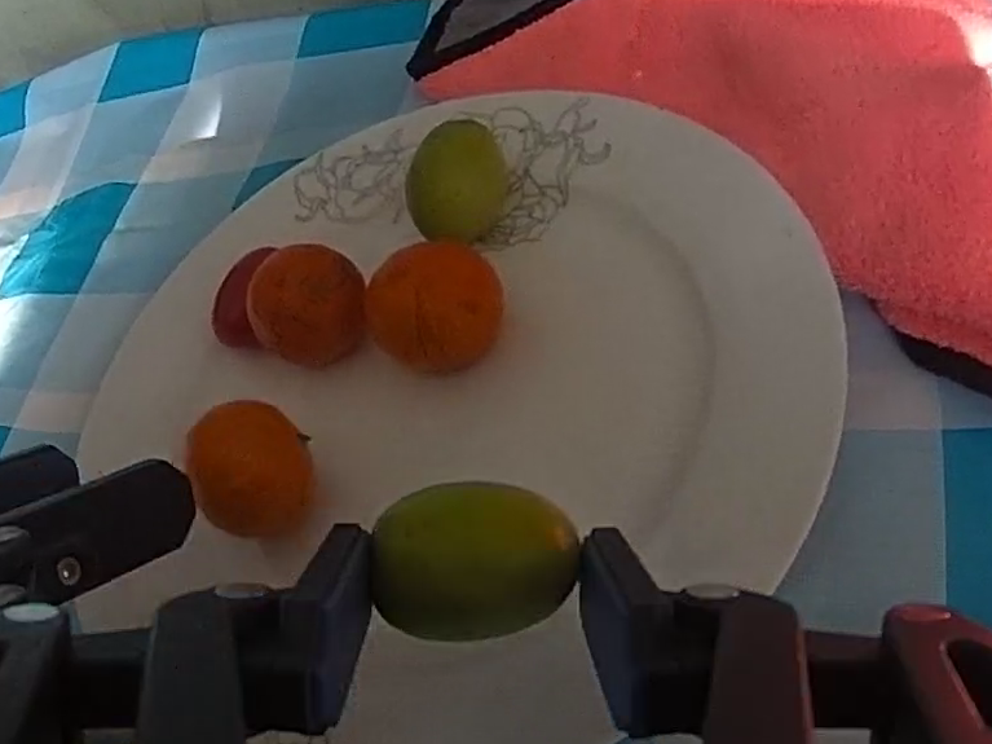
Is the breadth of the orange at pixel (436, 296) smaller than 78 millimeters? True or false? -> True
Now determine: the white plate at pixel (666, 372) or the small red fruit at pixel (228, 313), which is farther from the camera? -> The small red fruit
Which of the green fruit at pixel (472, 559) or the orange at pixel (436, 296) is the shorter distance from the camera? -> The green fruit
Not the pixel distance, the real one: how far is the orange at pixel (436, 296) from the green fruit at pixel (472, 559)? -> 4.1 inches
